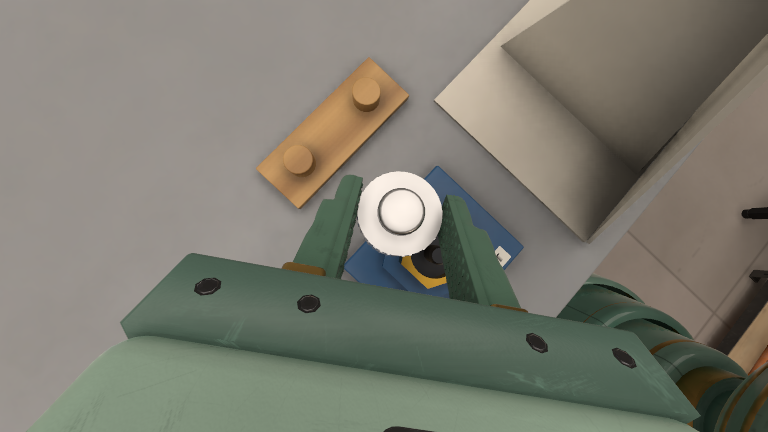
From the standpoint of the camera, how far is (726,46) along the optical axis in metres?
0.156

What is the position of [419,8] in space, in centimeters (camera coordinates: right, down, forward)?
(3.3, -19.5, 26.2)

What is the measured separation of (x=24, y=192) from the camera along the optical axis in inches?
9.05

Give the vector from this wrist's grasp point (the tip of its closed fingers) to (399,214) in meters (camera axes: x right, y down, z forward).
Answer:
(-0.002, 0.007, -0.015)

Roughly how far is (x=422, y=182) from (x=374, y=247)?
0.042 meters

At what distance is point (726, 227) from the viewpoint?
47.11 inches

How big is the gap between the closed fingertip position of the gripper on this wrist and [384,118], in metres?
0.122

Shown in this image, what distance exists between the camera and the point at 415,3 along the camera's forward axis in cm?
26.2

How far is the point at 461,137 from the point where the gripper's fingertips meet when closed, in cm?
13.8

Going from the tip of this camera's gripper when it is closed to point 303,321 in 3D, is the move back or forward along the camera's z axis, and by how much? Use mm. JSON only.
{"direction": "back", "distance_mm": 97}

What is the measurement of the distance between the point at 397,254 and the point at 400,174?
4.2 cm

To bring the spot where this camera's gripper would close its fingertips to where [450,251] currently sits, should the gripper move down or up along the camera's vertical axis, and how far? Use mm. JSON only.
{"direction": "down", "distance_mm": 23}

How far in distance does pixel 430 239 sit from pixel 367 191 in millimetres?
41

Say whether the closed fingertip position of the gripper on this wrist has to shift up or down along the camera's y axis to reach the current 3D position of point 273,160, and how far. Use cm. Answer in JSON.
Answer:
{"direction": "up", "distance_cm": 3.9}

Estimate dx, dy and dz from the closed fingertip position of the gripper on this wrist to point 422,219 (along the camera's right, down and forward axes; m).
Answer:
(0.010, 0.010, -0.014)

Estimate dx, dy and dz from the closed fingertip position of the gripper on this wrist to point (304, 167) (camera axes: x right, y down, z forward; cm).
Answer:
(-7.3, -3.1, 7.2)

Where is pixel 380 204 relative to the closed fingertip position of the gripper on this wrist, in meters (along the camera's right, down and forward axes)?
(-0.011, 0.002, -0.014)

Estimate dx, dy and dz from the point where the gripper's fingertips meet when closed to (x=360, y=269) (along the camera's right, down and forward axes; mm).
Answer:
(-29, 52, 80)

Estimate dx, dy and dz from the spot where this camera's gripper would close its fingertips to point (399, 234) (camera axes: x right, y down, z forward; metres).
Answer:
(-0.002, 0.017, -0.015)

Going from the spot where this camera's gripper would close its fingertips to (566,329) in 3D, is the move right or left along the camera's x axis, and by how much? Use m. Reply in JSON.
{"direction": "right", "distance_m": 0.034}
